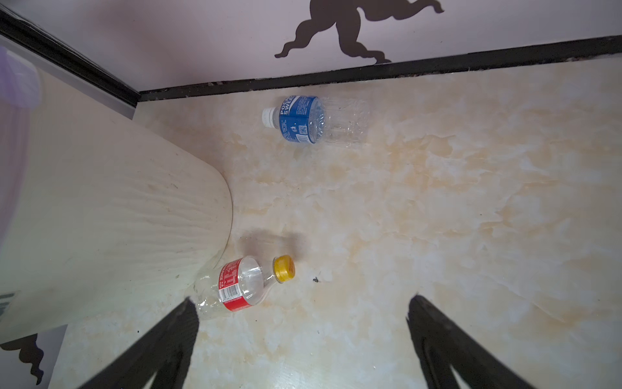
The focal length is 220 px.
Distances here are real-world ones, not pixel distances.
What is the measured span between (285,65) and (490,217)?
38.4 centimetres

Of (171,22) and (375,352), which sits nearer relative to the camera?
(375,352)

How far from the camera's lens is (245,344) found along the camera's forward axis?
0.319 m

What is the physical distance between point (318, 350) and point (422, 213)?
213mm

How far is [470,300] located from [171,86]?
691mm

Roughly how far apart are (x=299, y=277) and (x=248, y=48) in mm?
377

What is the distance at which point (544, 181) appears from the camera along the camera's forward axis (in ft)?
0.790

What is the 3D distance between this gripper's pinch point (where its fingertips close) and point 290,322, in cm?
24.7

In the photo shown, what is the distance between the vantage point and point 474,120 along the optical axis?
0.914 ft

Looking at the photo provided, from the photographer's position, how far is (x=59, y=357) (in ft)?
1.502

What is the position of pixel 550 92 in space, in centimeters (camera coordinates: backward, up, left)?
(-25.7, 10.1, -29.4)

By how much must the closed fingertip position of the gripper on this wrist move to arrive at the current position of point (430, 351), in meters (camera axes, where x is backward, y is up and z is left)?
(0.013, -0.008, -0.049)

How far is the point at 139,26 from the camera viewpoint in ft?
1.275

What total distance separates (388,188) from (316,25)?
25.4 cm

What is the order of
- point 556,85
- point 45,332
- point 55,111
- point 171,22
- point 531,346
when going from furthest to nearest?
point 45,332
point 171,22
point 556,85
point 531,346
point 55,111

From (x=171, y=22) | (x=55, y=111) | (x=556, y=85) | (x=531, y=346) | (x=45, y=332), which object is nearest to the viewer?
(x=55, y=111)

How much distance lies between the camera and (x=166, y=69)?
19.27 inches

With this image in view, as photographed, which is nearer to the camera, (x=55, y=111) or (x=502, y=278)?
(x=55, y=111)

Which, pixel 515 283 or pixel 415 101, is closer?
pixel 515 283

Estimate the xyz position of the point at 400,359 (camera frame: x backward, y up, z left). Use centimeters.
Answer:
(-25.0, -18.9, -11.3)

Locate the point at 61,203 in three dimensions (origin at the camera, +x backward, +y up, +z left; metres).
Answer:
(-0.167, -0.014, 0.185)

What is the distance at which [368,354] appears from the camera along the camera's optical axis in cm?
26.3

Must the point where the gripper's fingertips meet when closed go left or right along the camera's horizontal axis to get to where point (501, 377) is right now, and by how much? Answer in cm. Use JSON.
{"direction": "right", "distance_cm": 5.1}

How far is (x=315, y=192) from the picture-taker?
1.097ft

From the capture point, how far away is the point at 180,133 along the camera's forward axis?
0.477m

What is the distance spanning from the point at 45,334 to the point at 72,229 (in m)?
0.582

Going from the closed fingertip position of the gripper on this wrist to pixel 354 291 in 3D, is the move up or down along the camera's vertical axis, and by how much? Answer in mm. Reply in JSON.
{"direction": "down", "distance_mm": 80}
